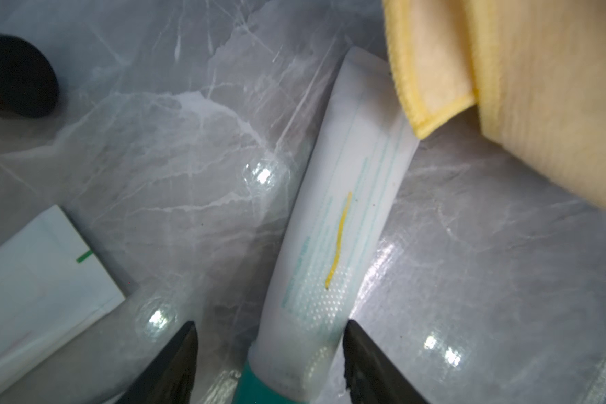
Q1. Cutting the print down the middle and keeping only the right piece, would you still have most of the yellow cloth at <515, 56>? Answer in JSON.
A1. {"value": "yes"}

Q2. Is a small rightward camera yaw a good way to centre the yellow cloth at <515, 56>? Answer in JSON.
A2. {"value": "yes"}

